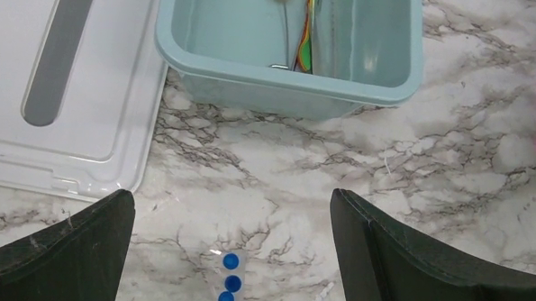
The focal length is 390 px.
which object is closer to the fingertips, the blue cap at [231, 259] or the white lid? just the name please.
blue cap
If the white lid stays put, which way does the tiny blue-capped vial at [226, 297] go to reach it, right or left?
left
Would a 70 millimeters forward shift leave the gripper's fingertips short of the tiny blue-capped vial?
no
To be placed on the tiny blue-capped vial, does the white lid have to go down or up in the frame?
down
